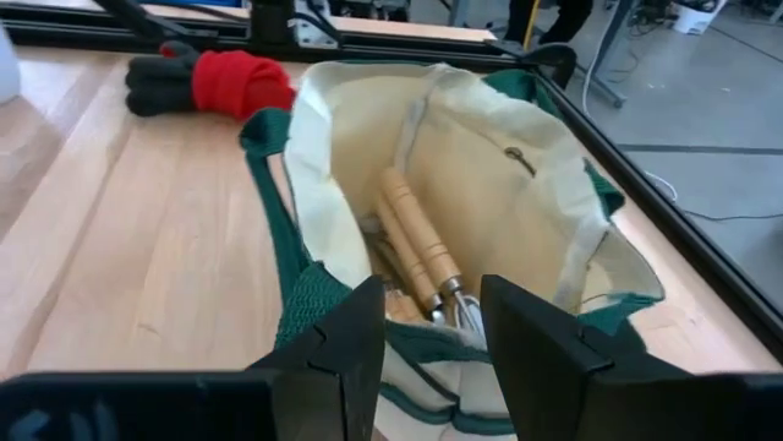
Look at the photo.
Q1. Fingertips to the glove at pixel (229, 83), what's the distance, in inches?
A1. 13.5 inches

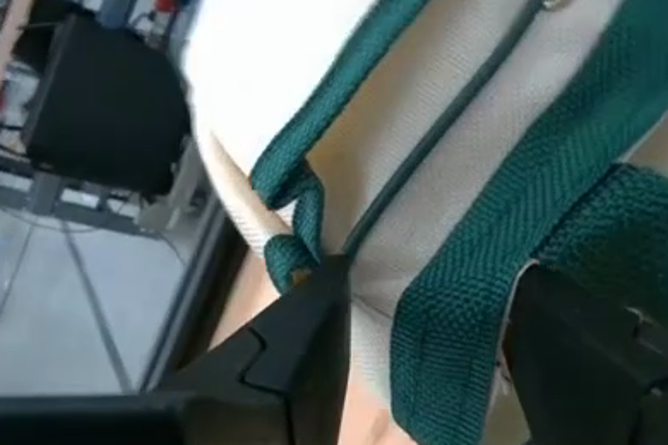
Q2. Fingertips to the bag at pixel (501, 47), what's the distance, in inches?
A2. 2.0 inches

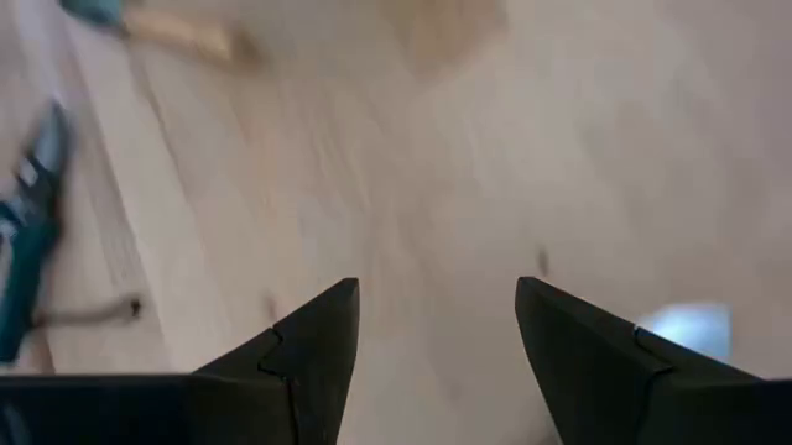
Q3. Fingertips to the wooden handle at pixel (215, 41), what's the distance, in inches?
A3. 7.8 inches

